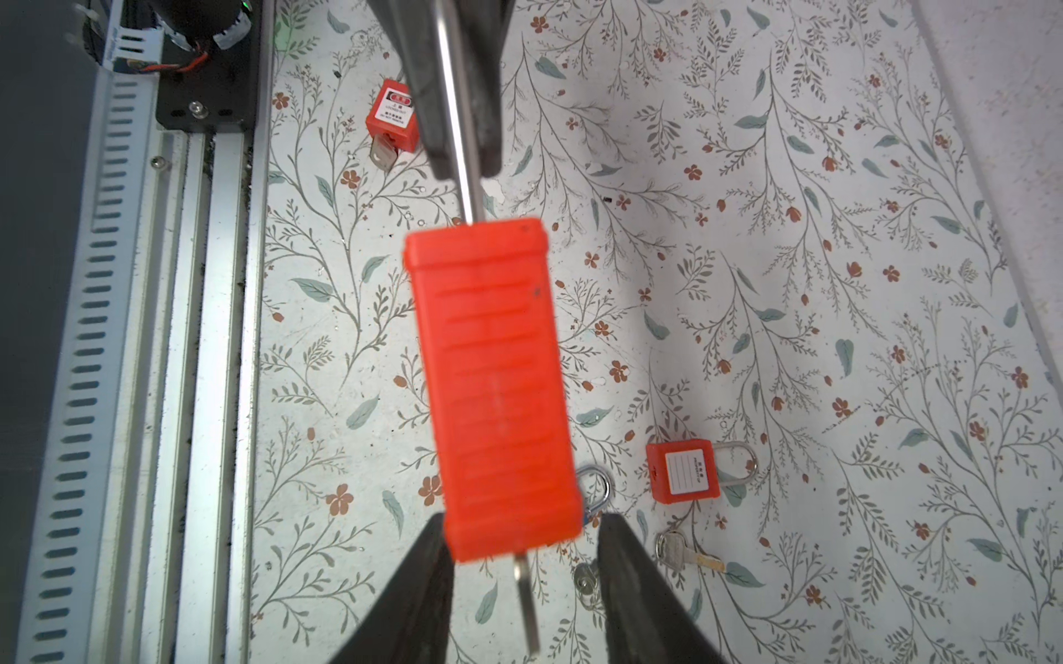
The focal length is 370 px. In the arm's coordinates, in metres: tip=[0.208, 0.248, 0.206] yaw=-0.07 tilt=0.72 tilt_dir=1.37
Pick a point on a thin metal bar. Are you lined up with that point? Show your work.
Thin metal bar: pixel (208, 515)
Spot straight below the gripper: (494, 458)
Offset right in the picture ≈ -0.194 m
Offset up in the picture ≈ -0.033 m
Picture right, in the arm's axes = (cos(yaw), sin(yaw)) = (cos(-0.07), sin(-0.07)) = (0.998, -0.070)
Picture up, in the arm's axes = (-sin(yaw), cos(yaw)) = (0.070, 0.998)
Move = offset right * picture right + offset up * picture up = -0.194 * (0.998, -0.070) + (-0.033) * (0.070, 0.998) = (-0.196, -0.019) m
Target = tip + move = (0.208, 0.248) + (-0.196, -0.019) = (0.012, 0.229) m
Length of the move = sqrt((-0.196)^2 + (-0.019)^2) = 0.197 m
Lined up (within 0.02 m)? 0.197 >= 0.02, so no
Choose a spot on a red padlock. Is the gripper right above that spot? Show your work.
Red padlock: pixel (684, 478)
Spot straight below the gripper: (494, 458)
Offset right in the picture ≈ 0.139 m
Offset up in the picture ≈ -0.013 m
Picture right, in the arm's axes = (cos(yaw), sin(yaw)) = (cos(-0.07), sin(-0.07)) = (0.998, -0.070)
Picture up, in the arm's axes = (-sin(yaw), cos(yaw)) = (0.070, 0.998)
Move = offset right * picture right + offset up * picture up = 0.139 * (0.998, -0.070) + (-0.013) * (0.070, 0.998) = (0.138, -0.023) m
Target = tip + move = (0.208, 0.248) + (0.138, -0.023) = (0.346, 0.225) m
Length of the move = sqrt(0.138^2 + (-0.023)^2) = 0.140 m
Lined up (within 0.02 m)? 0.140 >= 0.02, so no
